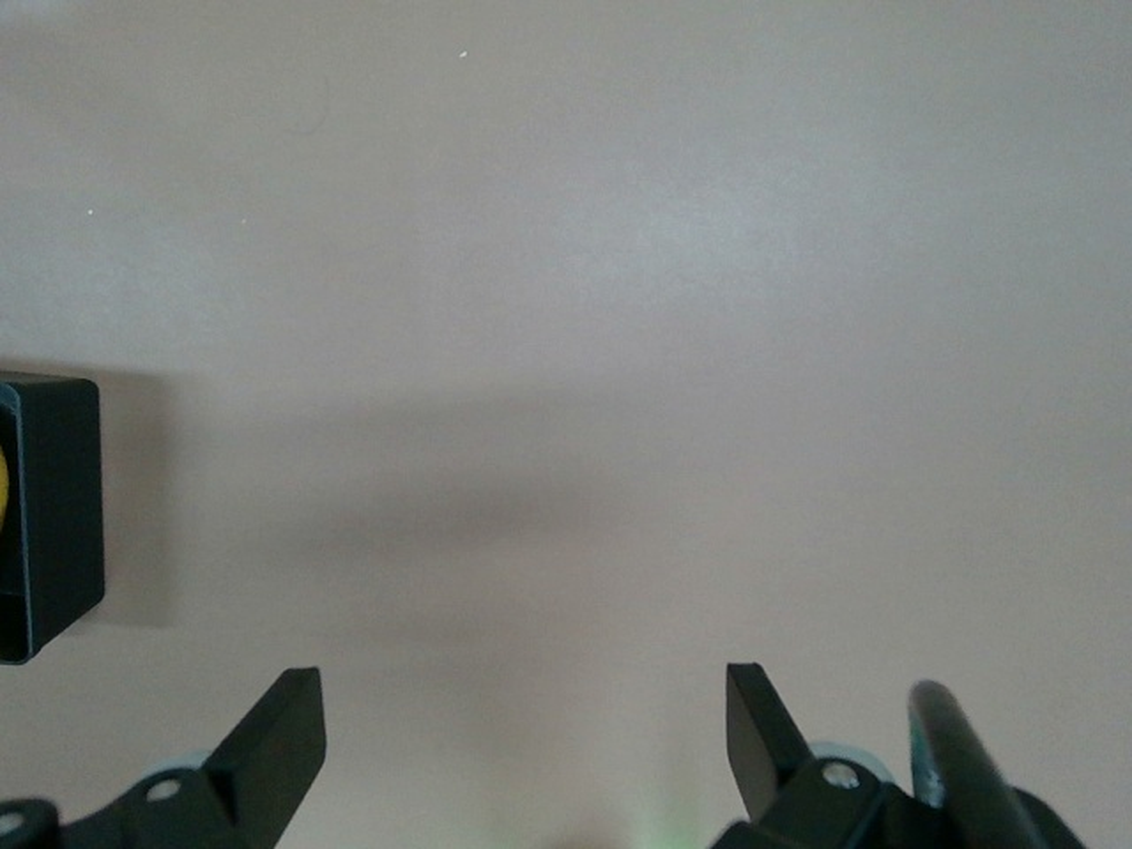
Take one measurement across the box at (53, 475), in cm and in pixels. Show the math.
True span ≈ 23.3 cm
Edge pixels: (53, 375), (53, 639)
Span in pixels = 639 - 375 = 264 px
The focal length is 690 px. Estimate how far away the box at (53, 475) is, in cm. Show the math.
Depth = focal length × true span / span in pixels = 690 × 23.3 / 264 = 60.9 cm
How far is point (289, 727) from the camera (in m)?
0.132
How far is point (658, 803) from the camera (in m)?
0.693
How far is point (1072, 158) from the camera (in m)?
0.571
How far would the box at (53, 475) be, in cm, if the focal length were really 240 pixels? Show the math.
Depth = focal length × true span / span in pixels = 240 × 23.3 / 264 = 21.2 cm
